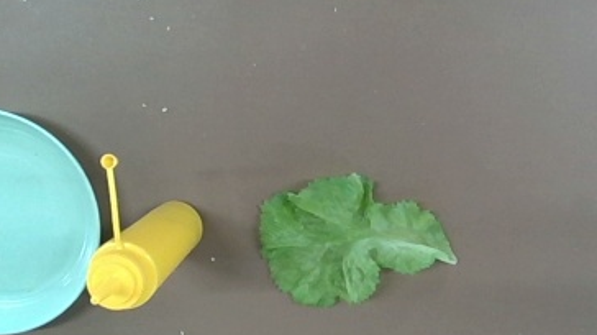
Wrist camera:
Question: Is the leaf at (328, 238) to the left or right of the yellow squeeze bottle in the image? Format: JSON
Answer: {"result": "right"}

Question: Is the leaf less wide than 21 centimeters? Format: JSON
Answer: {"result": true}

